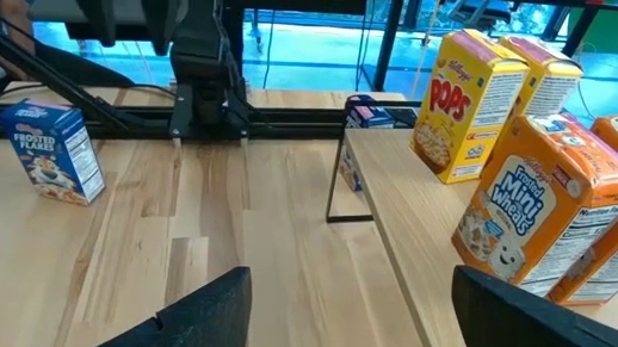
The blue box at (45, 130) lands on which side, right or left, if the image is flipped side-to-side?
Right.
If this photo were flipped top-to-bottom, on which side would the yellow box at (555, 75) appear, right or left?
Right.
